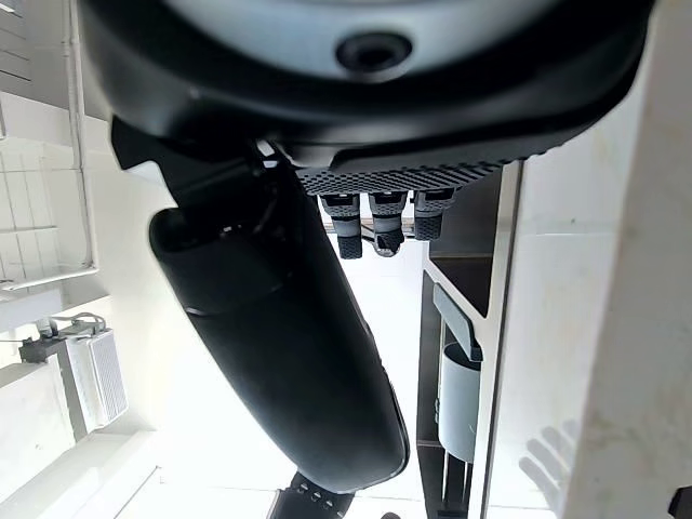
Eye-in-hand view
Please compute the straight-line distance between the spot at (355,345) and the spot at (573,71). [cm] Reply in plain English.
About 5.7 cm, straight-line.
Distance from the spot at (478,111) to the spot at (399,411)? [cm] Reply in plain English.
The distance is about 7.6 cm.
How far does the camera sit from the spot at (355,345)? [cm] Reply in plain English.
6.8 cm.
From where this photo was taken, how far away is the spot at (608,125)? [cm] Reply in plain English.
About 12.3 cm.
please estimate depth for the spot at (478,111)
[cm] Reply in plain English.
About 4.8 cm from the camera.
